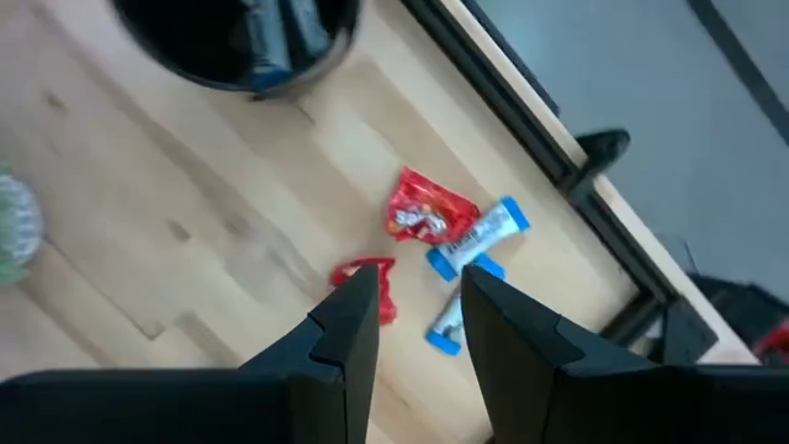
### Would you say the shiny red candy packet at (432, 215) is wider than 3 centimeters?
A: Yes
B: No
A

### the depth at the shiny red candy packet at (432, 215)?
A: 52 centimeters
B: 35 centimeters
B

